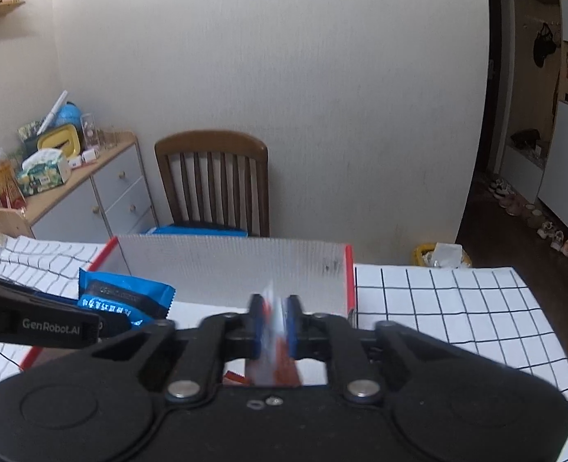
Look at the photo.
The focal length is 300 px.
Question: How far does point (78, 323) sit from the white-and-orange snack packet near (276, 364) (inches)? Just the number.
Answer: 4.0

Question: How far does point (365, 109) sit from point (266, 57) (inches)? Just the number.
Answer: 14.1

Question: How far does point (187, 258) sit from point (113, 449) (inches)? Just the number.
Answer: 12.4

